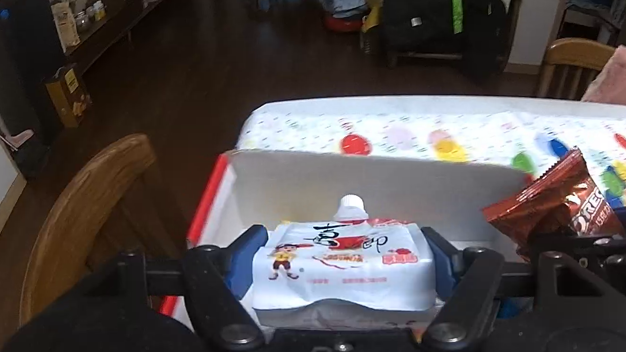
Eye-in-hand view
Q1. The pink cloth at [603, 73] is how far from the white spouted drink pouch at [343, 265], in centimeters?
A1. approx. 103.9 centimeters

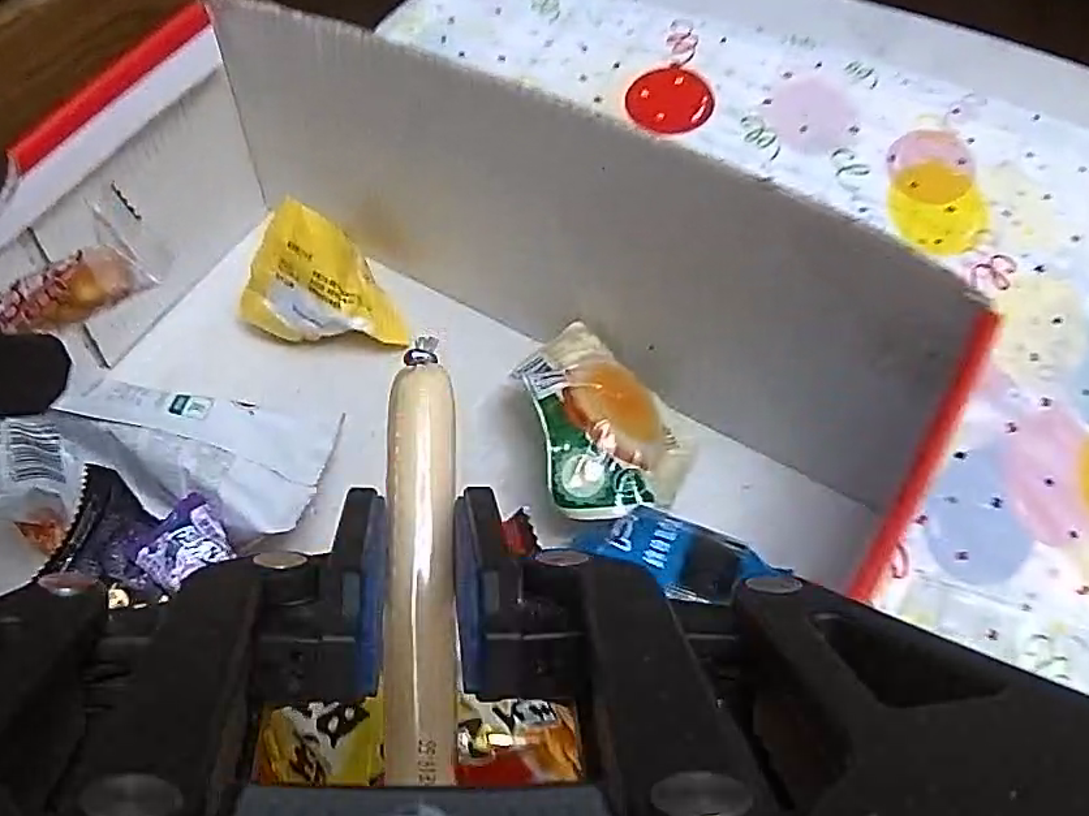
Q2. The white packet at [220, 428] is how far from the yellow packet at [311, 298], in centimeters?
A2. approx. 6.1 centimeters

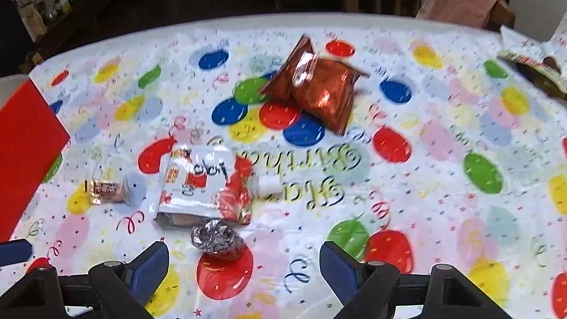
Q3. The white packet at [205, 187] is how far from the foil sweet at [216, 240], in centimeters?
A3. approx. 5.0 centimeters

